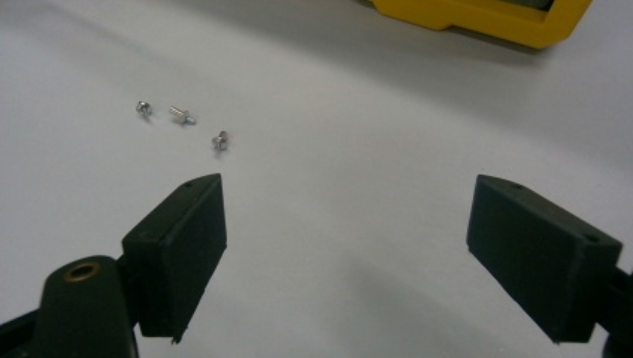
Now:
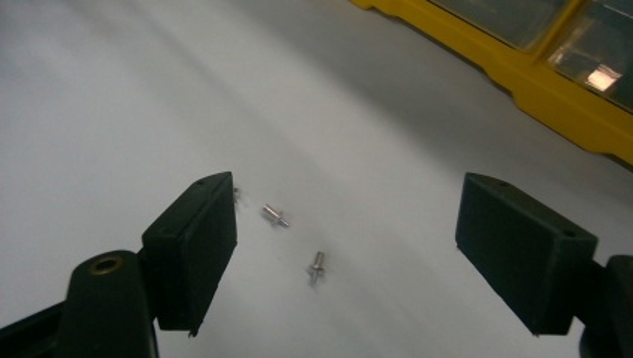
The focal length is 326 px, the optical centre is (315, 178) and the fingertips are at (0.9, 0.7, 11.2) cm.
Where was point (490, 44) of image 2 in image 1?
out of view
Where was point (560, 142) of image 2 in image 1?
[416, 30]
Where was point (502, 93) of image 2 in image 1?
[368, 8]
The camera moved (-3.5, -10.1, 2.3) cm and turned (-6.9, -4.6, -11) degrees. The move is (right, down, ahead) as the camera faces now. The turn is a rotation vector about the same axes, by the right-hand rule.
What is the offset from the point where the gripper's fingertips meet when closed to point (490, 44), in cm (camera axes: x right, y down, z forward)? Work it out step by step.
Same point in image 1: out of view, so can't triangulate
Depth ≈ 20.9 cm
Right of the camera = (x - centre x) · depth / focal length = (490 - 315) · 20.9 / 326 = 11.2 cm
Down from the camera = (y - centre y) · depth / focal length = (44 - 178) · 20.9 / 326 = -8.6 cm
From the fingertips = (right, down, depth) - fingertips = (11.2, -8.6, 20.9) - (0.9, 0.7, 11.2) = (10.3, -9.3, 9.7) cm
Between the fingers? no
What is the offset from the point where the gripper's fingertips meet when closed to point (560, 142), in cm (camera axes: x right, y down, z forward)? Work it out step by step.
Same point in image 1: (416, 30)
Lens distortion: small
Without the rotation = (416, 30) rotated by (6.9, 4.6, 11) degrees = (486, 1)
Shift in y = 1 - 142 = -141 px
Pixels from centre = 1 - 178 = -177 px
Depth = (focal length · move down - pixels from centre · move ahead) / shift = (326 · (-10.1) - (-177) · 2.3) / (-141) = (-3292.6 - (-407.1)) / (-141) = -2885.5 / (-141) = 20.5 cm
Right of the camera ≈ 15.6 cm
Down from the camera ≈ -2.3 cm
From the fingertips = (right, down, depth) - fingertips = (15.6, -2.3, 20.5) - (0.9, 0.7, 11.2) = (14.7, -3.0, 9.3) cm
Between the fingers? no
